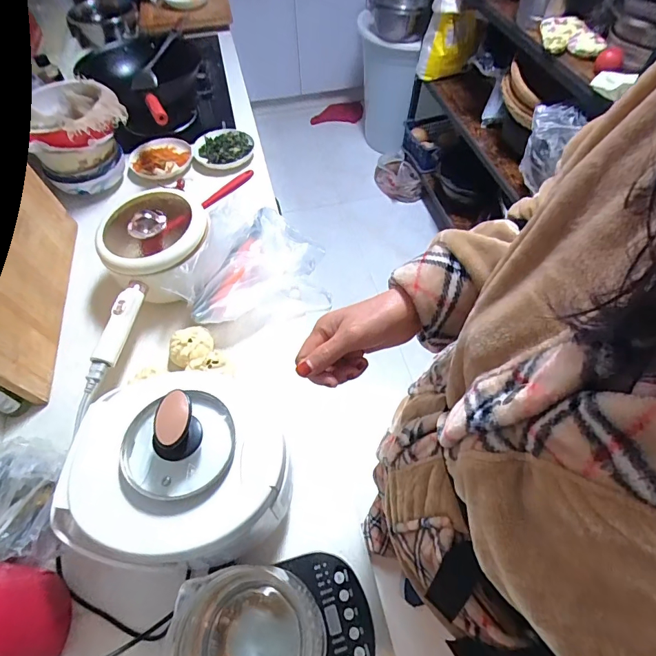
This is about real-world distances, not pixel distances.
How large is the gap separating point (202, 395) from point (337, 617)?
355 millimetres

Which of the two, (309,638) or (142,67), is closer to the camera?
(309,638)

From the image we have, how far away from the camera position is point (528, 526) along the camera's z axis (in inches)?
9.97

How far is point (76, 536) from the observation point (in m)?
0.503

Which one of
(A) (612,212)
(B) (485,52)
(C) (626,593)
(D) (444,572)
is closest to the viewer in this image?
(C) (626,593)

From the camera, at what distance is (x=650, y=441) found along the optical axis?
0.536 ft

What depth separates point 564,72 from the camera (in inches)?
46.89

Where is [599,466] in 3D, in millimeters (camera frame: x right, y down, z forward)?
(124, 63, 187)

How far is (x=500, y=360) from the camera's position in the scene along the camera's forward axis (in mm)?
291

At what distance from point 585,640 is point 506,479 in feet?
0.287

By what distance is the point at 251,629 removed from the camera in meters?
0.477

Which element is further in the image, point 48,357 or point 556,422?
point 48,357

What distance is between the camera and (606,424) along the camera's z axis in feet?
0.600

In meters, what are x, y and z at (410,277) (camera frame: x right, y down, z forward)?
(0.079, -0.049, 0.393)

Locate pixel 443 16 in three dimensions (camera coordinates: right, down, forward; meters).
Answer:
(0.442, -1.192, 1.569)

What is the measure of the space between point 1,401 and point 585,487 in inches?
34.39

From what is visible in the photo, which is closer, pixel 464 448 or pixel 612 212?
pixel 612 212

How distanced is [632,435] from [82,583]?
0.726 metres

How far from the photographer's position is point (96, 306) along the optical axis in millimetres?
863

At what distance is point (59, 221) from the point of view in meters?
0.954

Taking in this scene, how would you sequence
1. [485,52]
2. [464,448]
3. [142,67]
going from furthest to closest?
1. [485,52]
2. [142,67]
3. [464,448]

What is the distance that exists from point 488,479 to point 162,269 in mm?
703

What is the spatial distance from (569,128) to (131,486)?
1381 millimetres
